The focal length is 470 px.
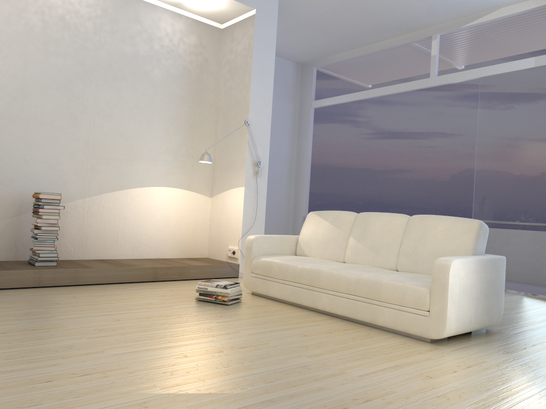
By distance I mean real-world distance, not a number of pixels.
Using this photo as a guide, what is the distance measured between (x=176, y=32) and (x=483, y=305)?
4.60 meters

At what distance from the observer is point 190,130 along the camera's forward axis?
596 cm

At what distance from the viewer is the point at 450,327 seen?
119 inches

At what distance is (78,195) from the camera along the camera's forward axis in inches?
200

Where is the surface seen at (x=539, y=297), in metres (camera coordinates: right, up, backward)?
(3.09, -1.08, -5.48)

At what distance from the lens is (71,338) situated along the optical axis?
2.71 m

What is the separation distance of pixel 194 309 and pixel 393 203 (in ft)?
28.4

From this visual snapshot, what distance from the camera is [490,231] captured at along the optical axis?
5985mm

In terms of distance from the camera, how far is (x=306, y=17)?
21.9 feet

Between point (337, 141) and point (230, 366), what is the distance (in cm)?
990

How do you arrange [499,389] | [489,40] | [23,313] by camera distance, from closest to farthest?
1. [499,389]
2. [23,313]
3. [489,40]

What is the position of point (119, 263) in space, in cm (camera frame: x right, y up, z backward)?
(-161, -62, -496)

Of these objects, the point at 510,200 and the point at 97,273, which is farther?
the point at 510,200

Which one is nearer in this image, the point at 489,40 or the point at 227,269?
the point at 227,269

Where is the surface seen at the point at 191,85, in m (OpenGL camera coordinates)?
(-1.02, 1.50, -5.95)

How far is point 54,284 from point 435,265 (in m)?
3.28

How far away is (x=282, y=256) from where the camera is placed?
4.53 metres

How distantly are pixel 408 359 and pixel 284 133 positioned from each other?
247 inches

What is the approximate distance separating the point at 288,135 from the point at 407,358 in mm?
6325

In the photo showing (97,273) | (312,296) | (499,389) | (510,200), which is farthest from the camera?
(510,200)

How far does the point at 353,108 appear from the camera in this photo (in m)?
11.8

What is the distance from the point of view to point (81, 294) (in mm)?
4038

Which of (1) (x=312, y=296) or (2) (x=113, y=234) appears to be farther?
(2) (x=113, y=234)
